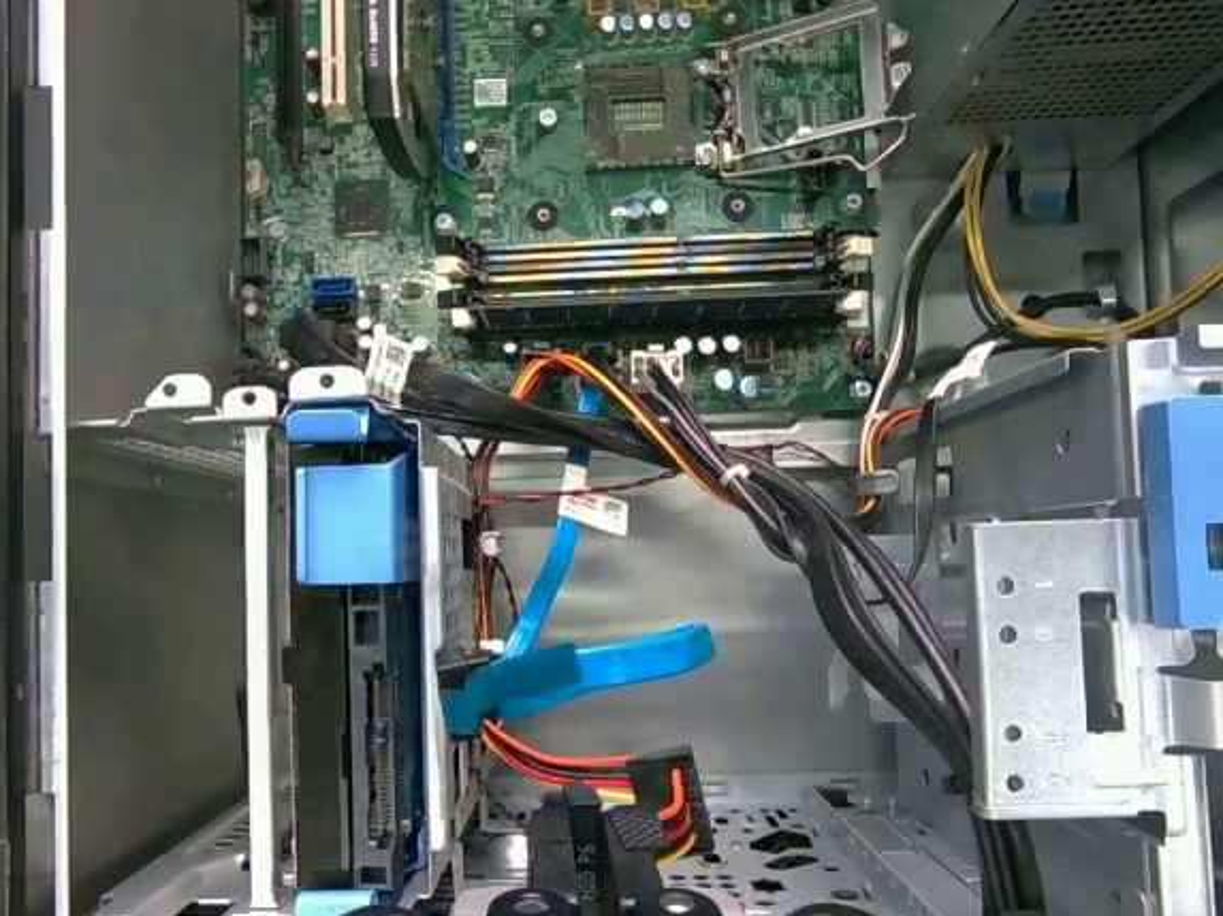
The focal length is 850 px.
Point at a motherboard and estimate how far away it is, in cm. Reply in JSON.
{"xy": [489, 182], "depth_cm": 32.8}
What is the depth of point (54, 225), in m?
0.18
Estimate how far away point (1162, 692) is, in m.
0.17
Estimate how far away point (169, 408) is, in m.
0.19
